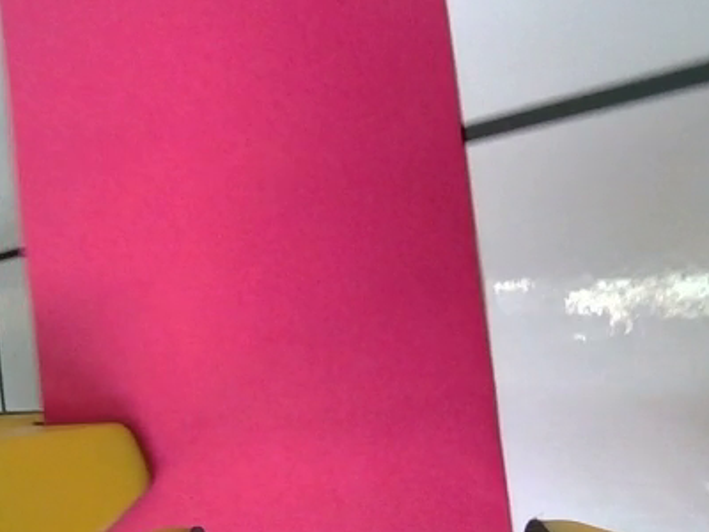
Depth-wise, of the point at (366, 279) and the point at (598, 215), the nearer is the point at (598, 215).
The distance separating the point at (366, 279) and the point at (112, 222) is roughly 5.6 centimeters.
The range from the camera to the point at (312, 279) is 14.4 centimeters.
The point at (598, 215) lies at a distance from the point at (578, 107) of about 1.9 centimeters.
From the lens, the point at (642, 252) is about 11.5 centimeters away.
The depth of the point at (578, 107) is 12.2 centimeters.
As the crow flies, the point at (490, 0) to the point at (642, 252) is 5.5 centimeters.
